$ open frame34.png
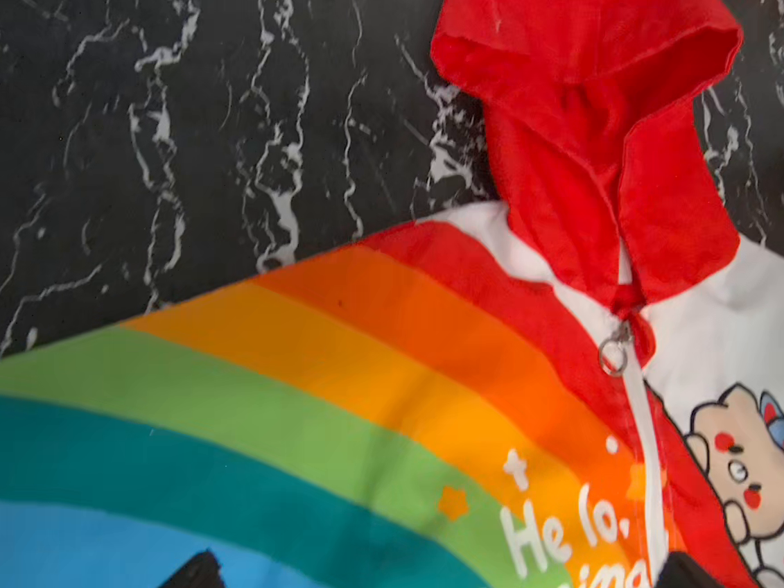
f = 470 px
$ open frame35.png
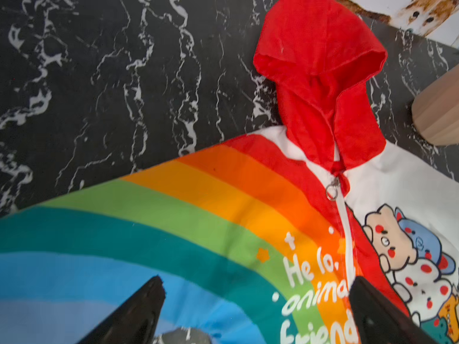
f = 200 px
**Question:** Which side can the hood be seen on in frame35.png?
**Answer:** right

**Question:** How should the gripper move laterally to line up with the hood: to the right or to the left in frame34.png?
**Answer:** right

